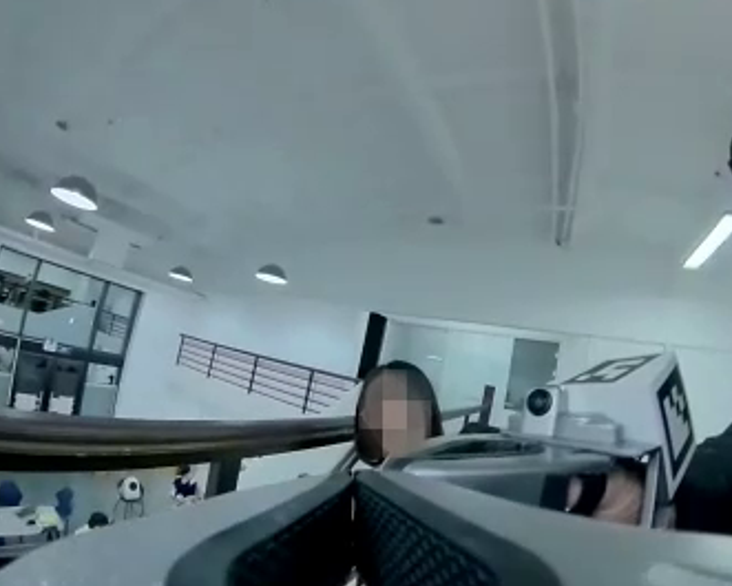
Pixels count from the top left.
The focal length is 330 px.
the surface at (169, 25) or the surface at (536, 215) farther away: the surface at (536, 215)
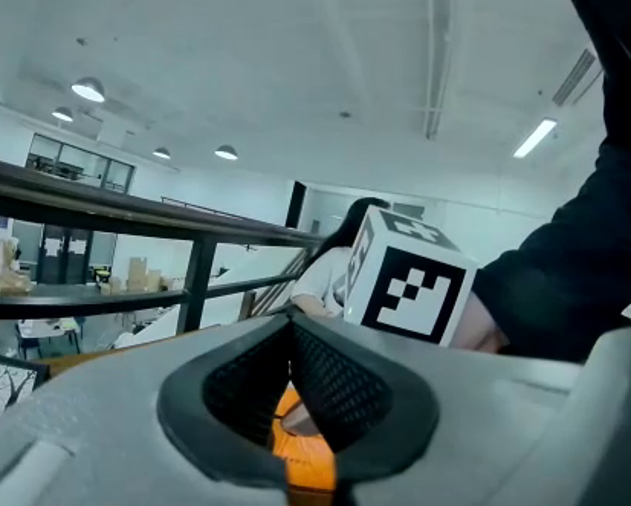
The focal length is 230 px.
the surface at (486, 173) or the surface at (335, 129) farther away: the surface at (335, 129)
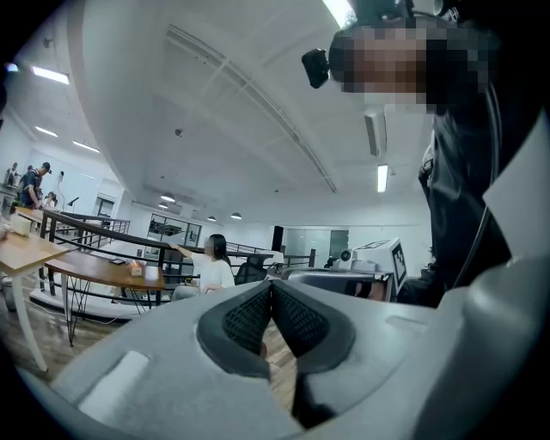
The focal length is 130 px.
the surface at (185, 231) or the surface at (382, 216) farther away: the surface at (185, 231)
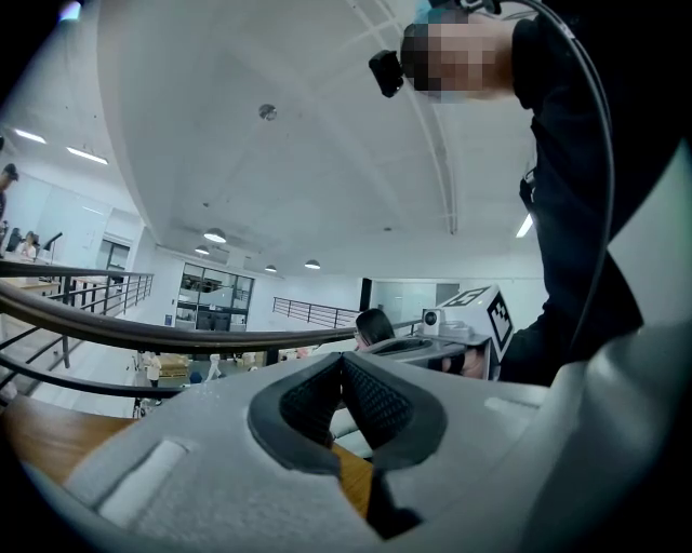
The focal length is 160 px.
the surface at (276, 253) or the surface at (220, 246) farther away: the surface at (276, 253)
